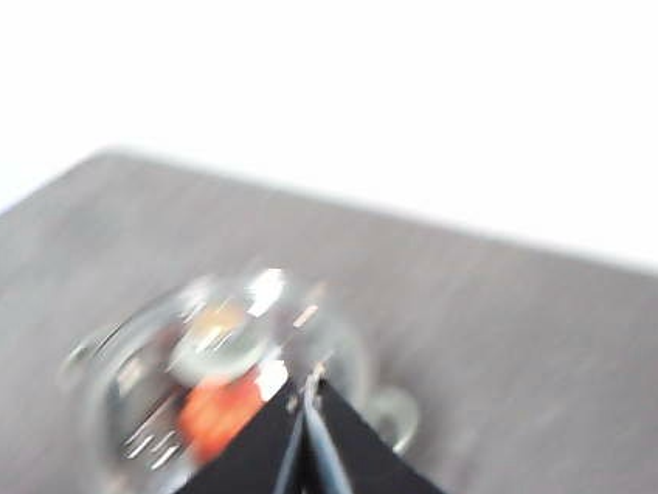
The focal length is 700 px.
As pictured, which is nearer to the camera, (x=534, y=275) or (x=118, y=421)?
(x=118, y=421)

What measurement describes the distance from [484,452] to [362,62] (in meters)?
0.504

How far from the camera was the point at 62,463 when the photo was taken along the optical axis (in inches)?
26.13

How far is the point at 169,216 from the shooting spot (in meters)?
1.004

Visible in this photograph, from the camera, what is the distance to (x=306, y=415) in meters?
0.111

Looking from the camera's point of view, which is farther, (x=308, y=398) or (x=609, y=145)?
(x=609, y=145)

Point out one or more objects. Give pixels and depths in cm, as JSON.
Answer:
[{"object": "pumpkin", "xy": [218, 415], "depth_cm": 56.4}]

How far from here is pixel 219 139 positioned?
3.580 feet

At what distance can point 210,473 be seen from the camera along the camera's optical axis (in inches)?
3.59

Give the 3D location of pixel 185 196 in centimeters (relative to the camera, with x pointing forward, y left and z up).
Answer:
(104.6, 21.6, 7.6)

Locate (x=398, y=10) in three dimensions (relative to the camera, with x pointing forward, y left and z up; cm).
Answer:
(83.9, -8.1, 28.1)

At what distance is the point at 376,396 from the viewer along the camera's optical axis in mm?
552

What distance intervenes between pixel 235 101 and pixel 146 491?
0.667 metres

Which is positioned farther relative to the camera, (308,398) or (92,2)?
(92,2)

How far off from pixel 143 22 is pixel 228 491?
1.034 m

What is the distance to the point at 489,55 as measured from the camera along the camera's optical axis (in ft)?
2.688

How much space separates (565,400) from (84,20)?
0.869m

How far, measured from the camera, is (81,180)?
1096mm
